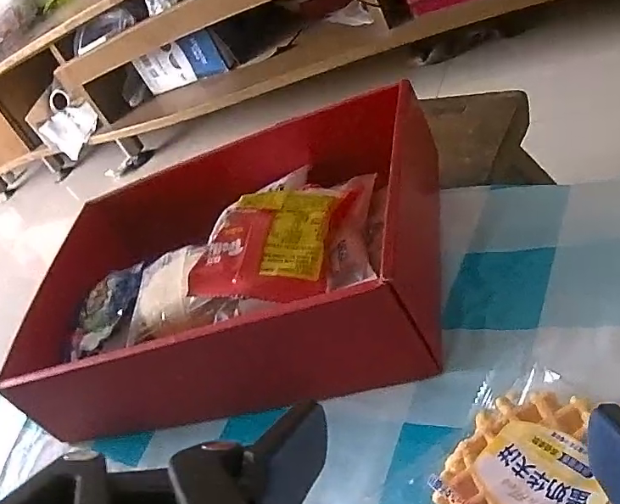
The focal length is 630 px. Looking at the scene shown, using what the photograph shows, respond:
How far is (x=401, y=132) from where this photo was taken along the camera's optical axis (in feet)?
1.13

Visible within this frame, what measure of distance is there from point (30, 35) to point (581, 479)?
4.854 ft

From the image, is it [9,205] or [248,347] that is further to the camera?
[9,205]

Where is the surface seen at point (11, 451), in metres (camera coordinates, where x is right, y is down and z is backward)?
(-0.242, 0.150, -0.442)

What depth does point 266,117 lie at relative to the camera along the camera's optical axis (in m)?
1.24

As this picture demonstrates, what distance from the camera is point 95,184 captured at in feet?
4.95

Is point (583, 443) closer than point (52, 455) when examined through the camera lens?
Yes

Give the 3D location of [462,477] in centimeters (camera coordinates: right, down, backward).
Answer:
(5.7, 8.8, -22.9)

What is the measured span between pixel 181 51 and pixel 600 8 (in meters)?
0.78

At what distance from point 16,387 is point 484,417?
28.7cm

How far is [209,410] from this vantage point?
34.8 cm

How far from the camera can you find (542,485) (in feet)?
0.68

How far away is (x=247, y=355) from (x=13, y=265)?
1.42 m

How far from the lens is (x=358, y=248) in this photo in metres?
0.33

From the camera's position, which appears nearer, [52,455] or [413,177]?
[413,177]

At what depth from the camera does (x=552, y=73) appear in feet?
2.90

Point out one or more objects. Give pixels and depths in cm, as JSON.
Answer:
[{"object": "wrapped waffle", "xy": [529, 497], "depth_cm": 20.6}, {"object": "red box", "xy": [229, 357], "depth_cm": 30.9}]

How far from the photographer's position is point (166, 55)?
3.981 ft
